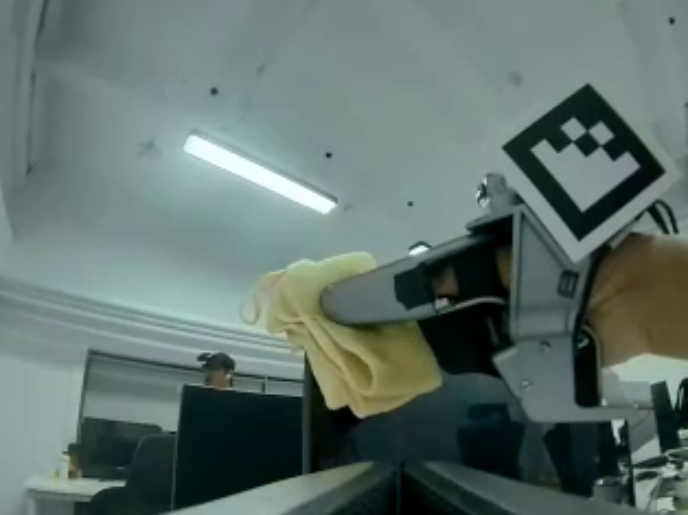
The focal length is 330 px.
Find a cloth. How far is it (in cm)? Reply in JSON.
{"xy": [371, 369], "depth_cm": 19.3}
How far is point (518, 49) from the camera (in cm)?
205.1
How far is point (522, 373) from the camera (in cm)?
16.1
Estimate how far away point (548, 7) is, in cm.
176.1
